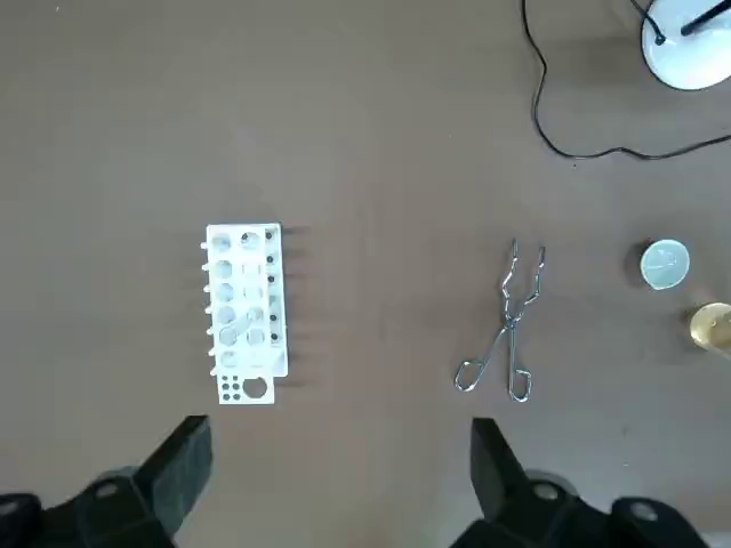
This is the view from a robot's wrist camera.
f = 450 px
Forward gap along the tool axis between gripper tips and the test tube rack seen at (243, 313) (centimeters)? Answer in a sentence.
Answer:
Projected onto the approach axis, the distance from the fingertips to the test tube rack seen at (243, 313) comes to 37.9 centimeters.
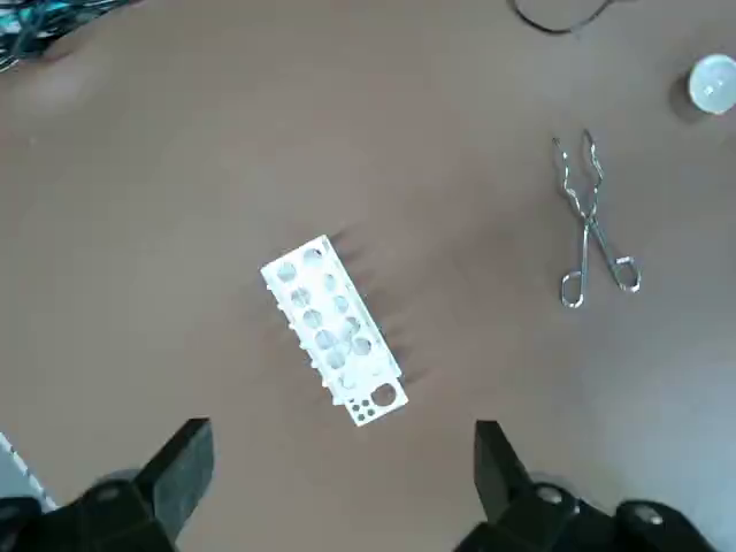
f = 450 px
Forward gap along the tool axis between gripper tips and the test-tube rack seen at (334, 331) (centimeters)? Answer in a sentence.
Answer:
Projected onto the approach axis, the distance from the fingertips to the test-tube rack seen at (334, 331) comes to 36.2 centimeters.
